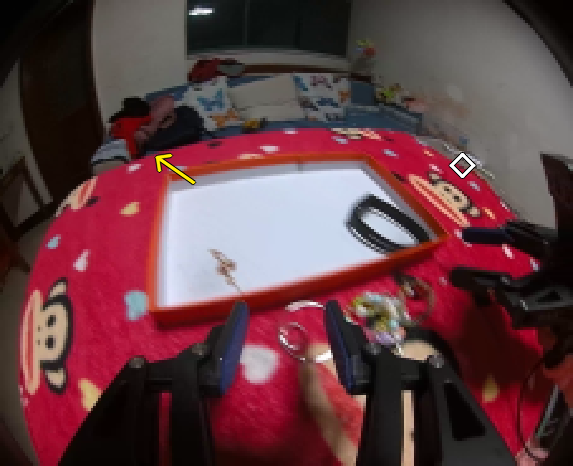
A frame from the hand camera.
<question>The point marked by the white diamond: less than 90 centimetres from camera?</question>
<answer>yep</answer>
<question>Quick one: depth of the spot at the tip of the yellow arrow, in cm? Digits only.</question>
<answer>35.1</answer>
